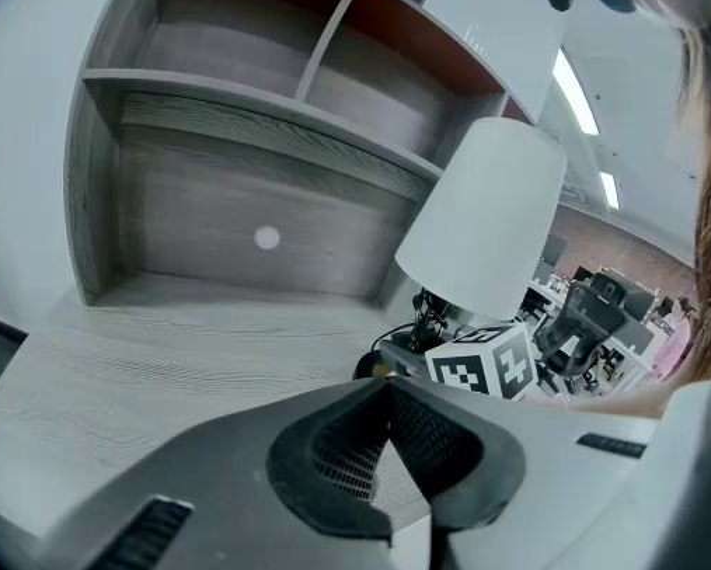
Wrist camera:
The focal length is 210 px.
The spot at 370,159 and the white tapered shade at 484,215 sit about 0.297 m from each other.
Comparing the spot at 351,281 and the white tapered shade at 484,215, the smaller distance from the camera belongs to the white tapered shade at 484,215.
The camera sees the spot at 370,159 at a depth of 0.367 m.
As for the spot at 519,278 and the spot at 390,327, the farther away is the spot at 390,327.
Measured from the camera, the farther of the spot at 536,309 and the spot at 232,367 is the spot at 536,309.
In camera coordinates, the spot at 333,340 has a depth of 0.385 m.
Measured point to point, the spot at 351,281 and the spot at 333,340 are 0.181 m apart.
